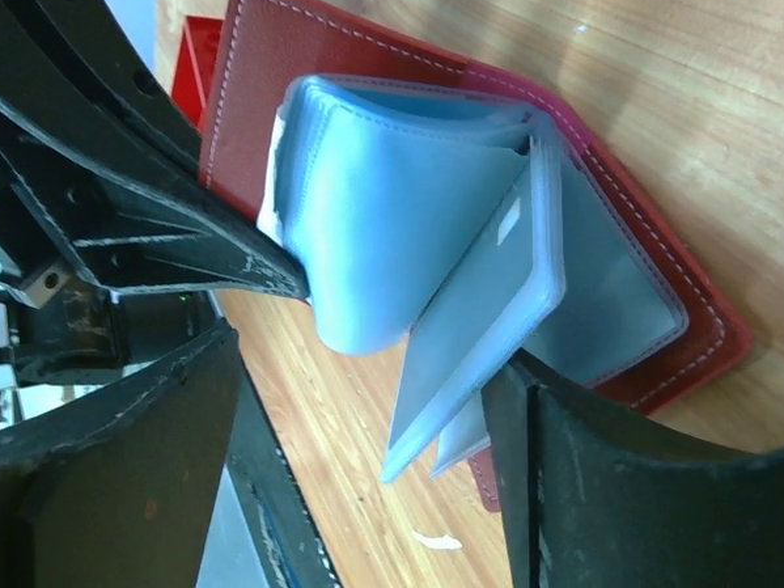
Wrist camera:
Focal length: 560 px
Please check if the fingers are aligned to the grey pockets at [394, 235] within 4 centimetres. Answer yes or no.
yes
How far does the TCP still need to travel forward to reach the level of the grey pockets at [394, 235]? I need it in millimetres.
15
